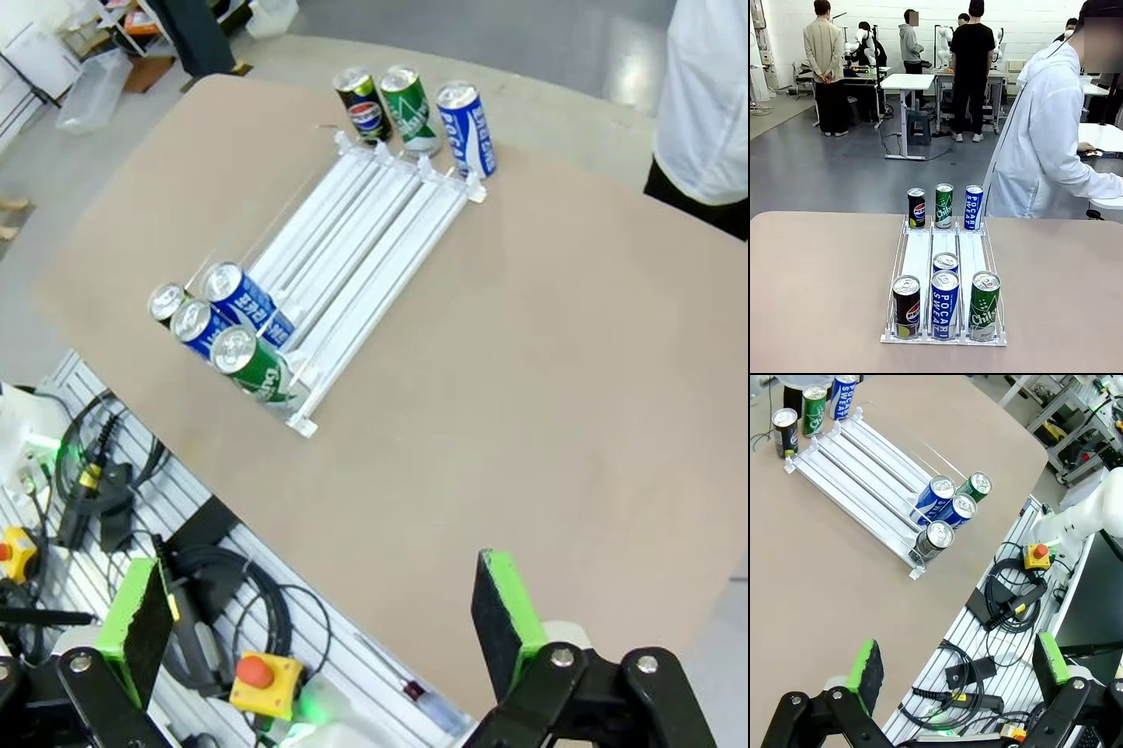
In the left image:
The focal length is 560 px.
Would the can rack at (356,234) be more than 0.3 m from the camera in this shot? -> yes
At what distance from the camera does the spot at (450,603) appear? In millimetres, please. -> 526 mm from the camera.
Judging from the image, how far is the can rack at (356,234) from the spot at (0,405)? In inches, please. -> It's about 26.2 in.
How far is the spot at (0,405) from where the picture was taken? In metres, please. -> Maybe 0.824 m.
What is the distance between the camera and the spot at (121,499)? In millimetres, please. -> About 855 mm from the camera.
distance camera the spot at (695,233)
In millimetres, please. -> About 583 mm.
